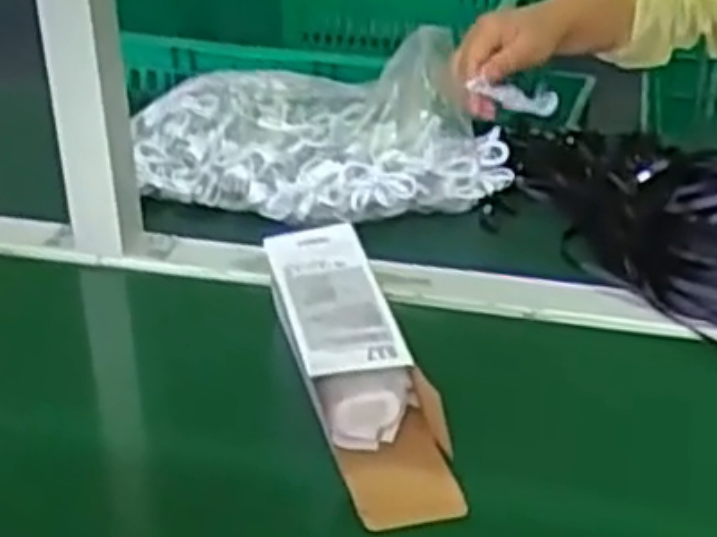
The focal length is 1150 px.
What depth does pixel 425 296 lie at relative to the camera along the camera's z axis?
0.85m

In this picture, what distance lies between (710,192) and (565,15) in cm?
24.6

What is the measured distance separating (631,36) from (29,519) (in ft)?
4.21

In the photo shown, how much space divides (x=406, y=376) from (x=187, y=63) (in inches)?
24.67

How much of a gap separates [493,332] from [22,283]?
1167 mm

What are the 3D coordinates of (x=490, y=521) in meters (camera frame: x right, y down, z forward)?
(0.083, 0.160, 0.720)

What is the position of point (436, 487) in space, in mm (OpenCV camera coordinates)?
(45, 126, 657)

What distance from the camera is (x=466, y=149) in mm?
940

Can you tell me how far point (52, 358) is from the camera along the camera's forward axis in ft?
6.08

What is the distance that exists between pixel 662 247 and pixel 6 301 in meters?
1.22

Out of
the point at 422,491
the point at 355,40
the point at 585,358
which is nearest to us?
the point at 422,491

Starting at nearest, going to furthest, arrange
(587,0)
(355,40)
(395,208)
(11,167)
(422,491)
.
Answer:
1. (422,491)
2. (395,208)
3. (587,0)
4. (11,167)
5. (355,40)

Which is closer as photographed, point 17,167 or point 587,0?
point 587,0

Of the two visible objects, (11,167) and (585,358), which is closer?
(585,358)

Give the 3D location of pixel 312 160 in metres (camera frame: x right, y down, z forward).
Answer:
(-0.037, -0.089, 0.945)

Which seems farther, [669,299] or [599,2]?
[599,2]

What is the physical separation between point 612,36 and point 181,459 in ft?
1.89

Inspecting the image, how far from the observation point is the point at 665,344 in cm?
79.4

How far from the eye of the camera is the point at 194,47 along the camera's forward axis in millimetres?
1208

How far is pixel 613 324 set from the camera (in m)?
0.80

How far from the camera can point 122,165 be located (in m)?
0.88

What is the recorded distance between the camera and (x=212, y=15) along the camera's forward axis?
1.70 meters

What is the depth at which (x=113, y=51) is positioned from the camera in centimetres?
83.5
